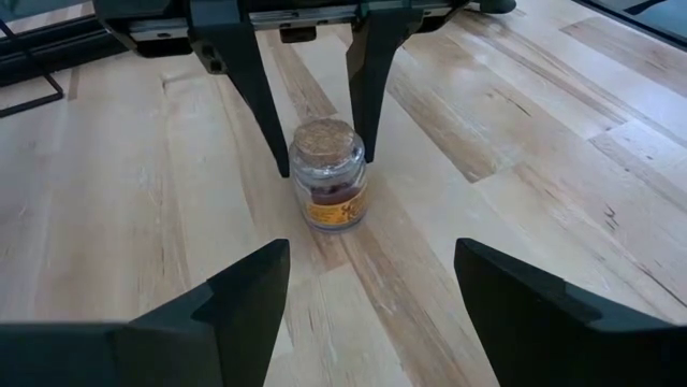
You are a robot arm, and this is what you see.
(1) What would it take, sideways and vertically, for the arm to point at the jar at (327,148)? Use a full sentence.
Solution: The planar move that aligns the end effector with the jar at (327,148) is 1.9 cm to the left and 1.9 cm up.
(2) Would lining up on the orange label at (339,214) mean heading right? Reply YES or NO.
Solution: NO.
(3) What's the approach-axis offset to the jar at (327,148) from the fingertips? Use a full sentence.
Solution: The approach depth from the fingertips to the jar at (327,148) is about 7.2 cm.
(4) Suppose you drive the end effector forward by 4 cm. Would you still come up short of the orange label at (339,214)? Reply YES or NO.
Solution: YES.
